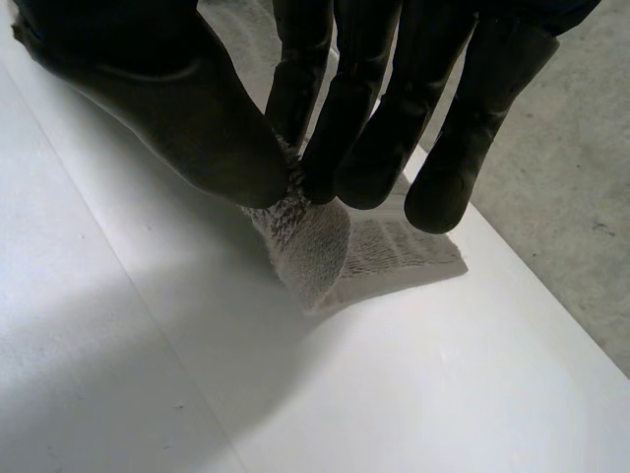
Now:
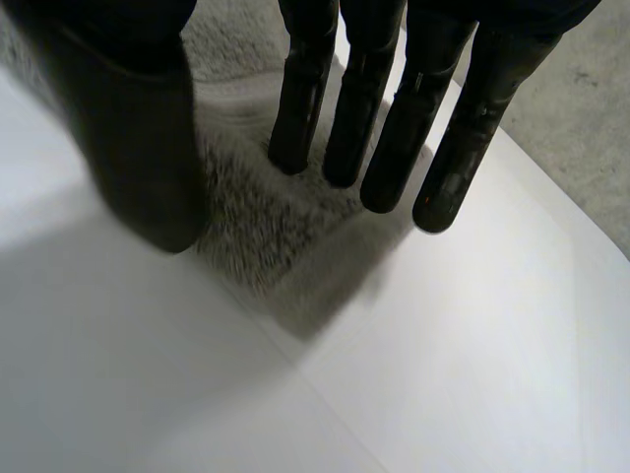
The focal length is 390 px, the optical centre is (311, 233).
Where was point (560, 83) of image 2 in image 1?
[579, 229]
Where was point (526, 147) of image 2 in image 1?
[546, 281]
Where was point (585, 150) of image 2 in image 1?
[604, 292]
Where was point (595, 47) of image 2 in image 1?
[611, 203]
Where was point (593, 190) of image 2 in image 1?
[613, 332]
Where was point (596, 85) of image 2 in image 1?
[613, 235]
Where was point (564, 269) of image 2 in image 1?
[576, 439]
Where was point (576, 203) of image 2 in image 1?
[596, 341]
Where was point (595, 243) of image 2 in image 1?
[614, 394]
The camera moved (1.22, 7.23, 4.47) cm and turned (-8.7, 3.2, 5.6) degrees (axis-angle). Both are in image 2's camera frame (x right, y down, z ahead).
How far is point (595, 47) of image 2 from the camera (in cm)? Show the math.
Same point in image 1: (611, 203)
Lens distortion: small
Corrected for the turn = (611, 203) rotated by (8.7, -3.2, -5.6) degrees = (579, 117)
Shift in y = 117 - 47 = 70 px
Pixels from centre = 117 - 233 = -116 px
Depth = (focal length · move down - pixels from centre · move ahead) / shift = (390 · 7.23 - (-116) · 4.47) / 70 = (2819.7 - (-518.52)) / 70 = 3338.22 / 70 = 47.7 cm
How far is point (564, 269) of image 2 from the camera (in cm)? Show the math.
Same point in image 1: (576, 439)
Lens distortion: small
Corrected for the turn = (576, 439) rotated by (8.7, -3.2, -5.6) degrees = (545, 340)
Shift in y = 340 - 269 = 71 px
Pixels from centre = 340 - 233 = 107 px
Depth = (focal length · move down - pixels from centre · move ahead) / shift = (390 · 7.23 - 107 · 4.47) / 71 = (2819.7 - 478.29) / 71 = 2341.41 / 71 = 33.0 cm
